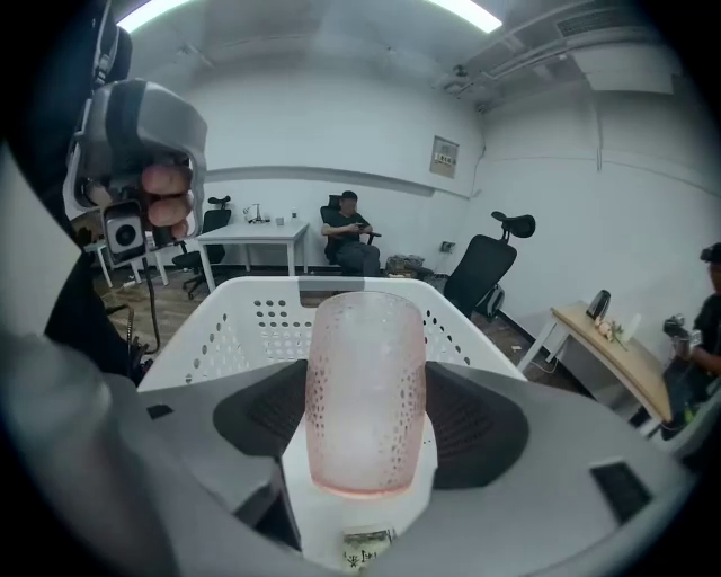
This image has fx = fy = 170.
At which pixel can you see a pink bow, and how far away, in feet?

I can't answer that: there isn't a pink bow in the photo.

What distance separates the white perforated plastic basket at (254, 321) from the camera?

The white perforated plastic basket at (254, 321) lies at roughly 0.6ft from the camera.

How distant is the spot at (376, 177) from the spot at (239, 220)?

The distance separating the spot at (239, 220) and the spot at (376, 177) is roughly 6.6ft.

